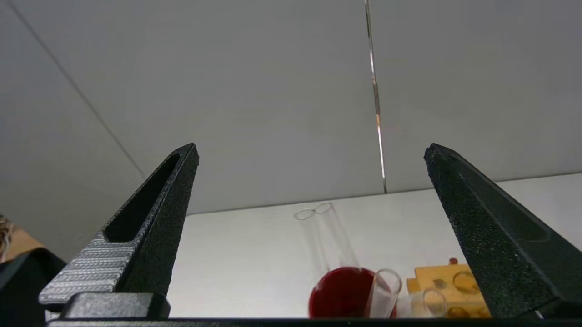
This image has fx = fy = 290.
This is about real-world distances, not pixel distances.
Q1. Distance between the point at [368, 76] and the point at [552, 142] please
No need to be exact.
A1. 27 cm.

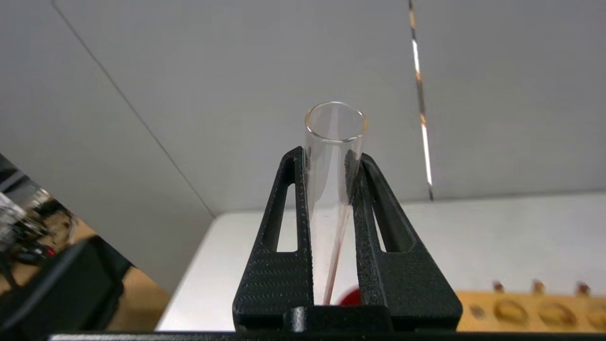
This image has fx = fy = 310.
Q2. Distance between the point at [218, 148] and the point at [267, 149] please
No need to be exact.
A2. 8 cm.

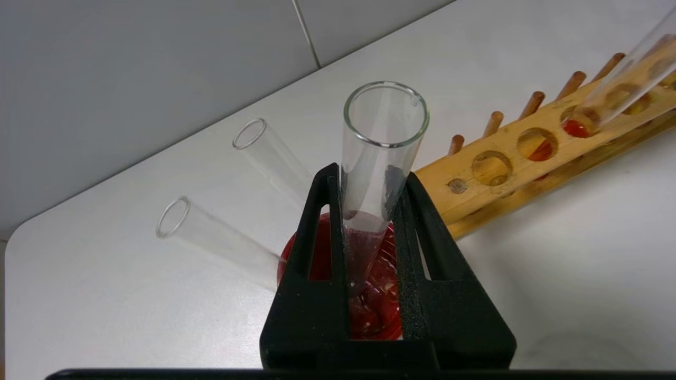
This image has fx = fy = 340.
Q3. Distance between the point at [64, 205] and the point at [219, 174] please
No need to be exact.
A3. 19 cm.

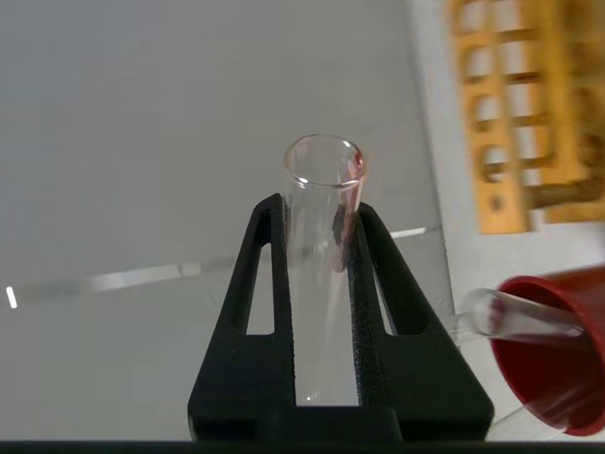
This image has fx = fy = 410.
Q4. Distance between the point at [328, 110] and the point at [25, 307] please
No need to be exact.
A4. 36 cm.

